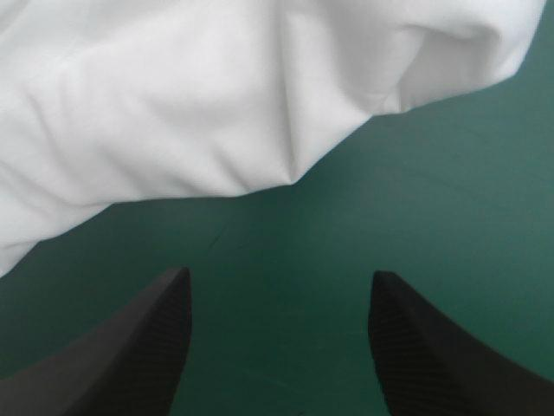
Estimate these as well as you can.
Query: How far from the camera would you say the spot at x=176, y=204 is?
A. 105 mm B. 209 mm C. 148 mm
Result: B. 209 mm
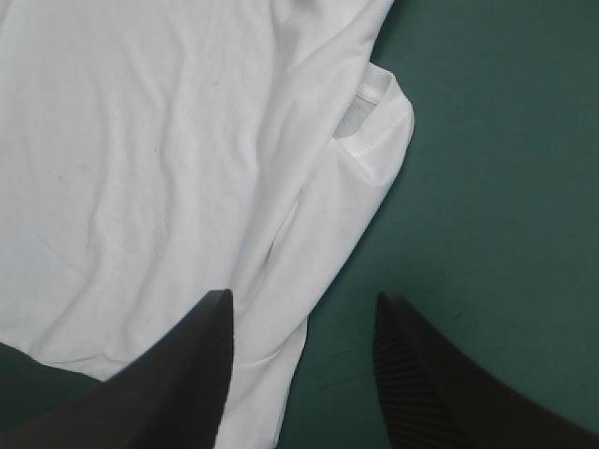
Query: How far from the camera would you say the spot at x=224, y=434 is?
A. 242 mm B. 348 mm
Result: B. 348 mm
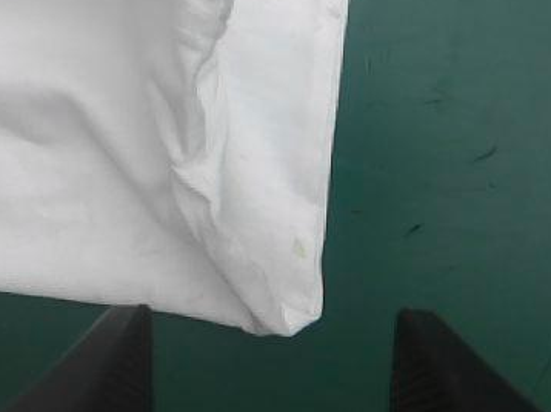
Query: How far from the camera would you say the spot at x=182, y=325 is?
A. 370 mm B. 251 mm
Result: B. 251 mm
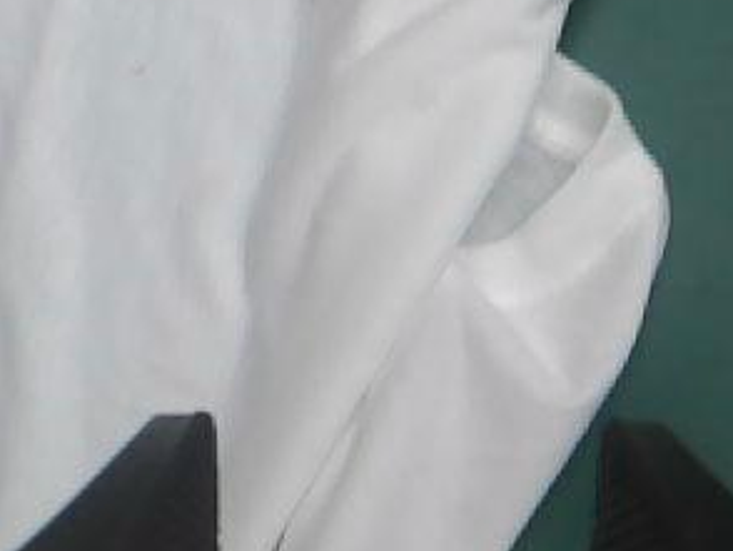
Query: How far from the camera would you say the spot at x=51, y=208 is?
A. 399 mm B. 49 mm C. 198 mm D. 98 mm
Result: A. 399 mm
